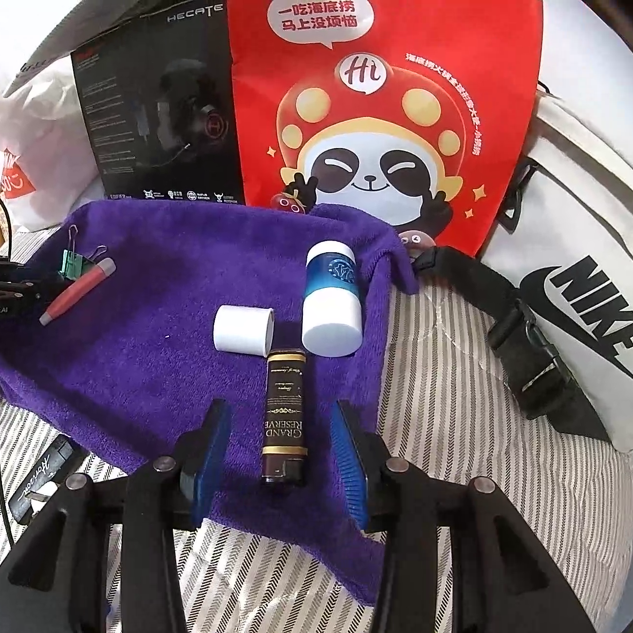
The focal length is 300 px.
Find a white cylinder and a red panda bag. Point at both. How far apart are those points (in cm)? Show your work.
White cylinder: at (243, 330), depth: about 16.7 cm
Red panda bag: at (405, 104), depth: about 15.0 cm
Difference in the image plane: about 19.0 cm
Depth difference = 16.7 - 15.0 = 1.7 cm
Total distance = sqrt(difference in the image plane^2 + depth difference^2) = sqrt(19.0^2 + 1.7^2) = 19.1 cm
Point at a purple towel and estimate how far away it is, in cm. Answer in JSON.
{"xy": [129, 370], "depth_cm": 18.1}
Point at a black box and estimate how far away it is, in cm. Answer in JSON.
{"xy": [137, 130], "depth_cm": 23.9}
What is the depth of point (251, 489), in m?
0.134
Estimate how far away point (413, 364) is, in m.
0.184
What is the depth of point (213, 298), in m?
0.215
